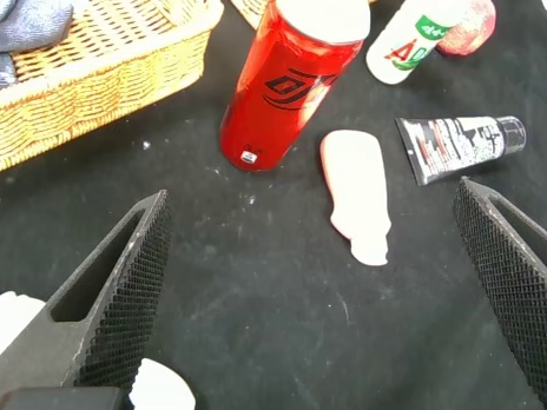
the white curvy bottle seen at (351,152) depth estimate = 323 millimeters
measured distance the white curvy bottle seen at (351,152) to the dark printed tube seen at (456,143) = 133 millimeters
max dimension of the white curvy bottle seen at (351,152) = 116 millimeters
